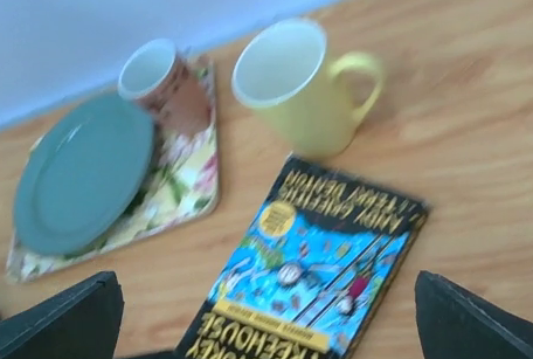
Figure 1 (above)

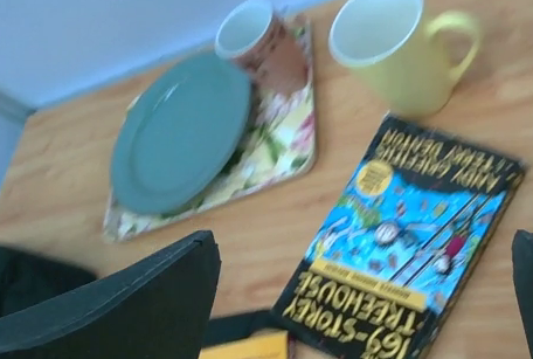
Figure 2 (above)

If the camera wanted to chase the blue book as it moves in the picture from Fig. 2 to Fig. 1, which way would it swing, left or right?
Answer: Left
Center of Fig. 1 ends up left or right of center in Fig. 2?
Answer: Right
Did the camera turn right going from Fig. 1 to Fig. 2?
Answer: No
